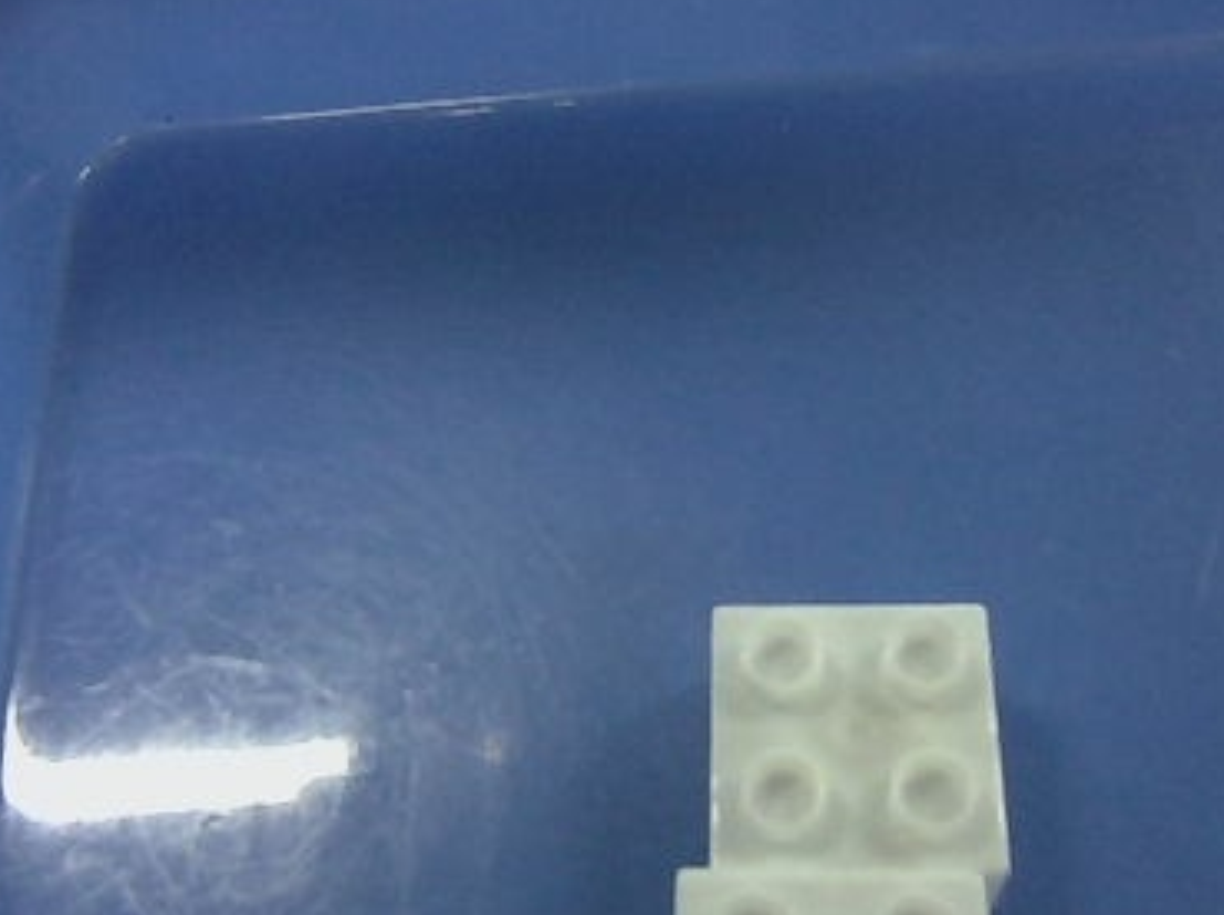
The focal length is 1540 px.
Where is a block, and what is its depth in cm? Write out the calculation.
Position in the image: (857, 737)
Opposite edges: (711, 749), (996, 749)
Size in the image = 996 - 711 = 285 px
Physical size ≈ 3.2 cm
Distance from the camera = focal length * physical size / size in the image = 1540 * 3.2 / 285 = 17.3 cm
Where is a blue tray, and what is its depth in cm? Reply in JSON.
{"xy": [1182, 230], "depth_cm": 23.2}
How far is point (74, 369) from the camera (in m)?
0.23
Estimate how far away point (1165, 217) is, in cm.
23.4
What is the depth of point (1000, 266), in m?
0.23
